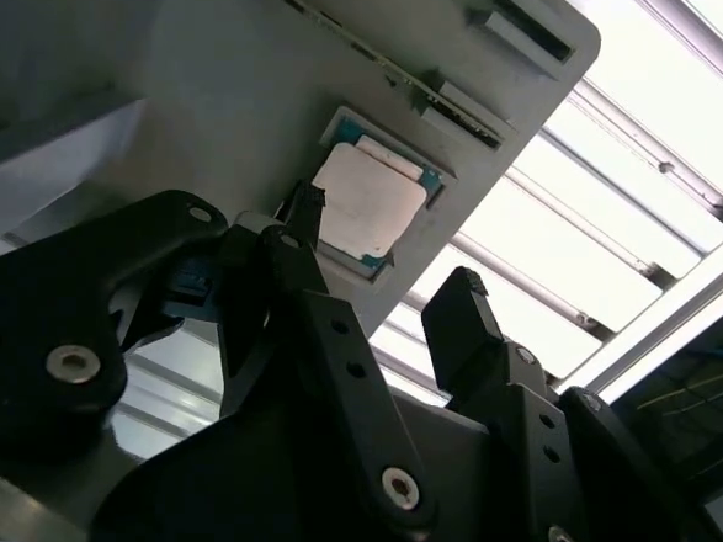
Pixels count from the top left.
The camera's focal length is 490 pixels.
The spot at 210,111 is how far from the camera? roughly 7.8 inches
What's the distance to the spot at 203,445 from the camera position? roughly 2.6 inches
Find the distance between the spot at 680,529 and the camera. roughly 3.3 inches
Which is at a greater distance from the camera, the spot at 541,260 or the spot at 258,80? the spot at 541,260
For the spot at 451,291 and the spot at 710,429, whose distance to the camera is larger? the spot at 710,429
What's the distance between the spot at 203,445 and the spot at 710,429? roughly 67.3 inches
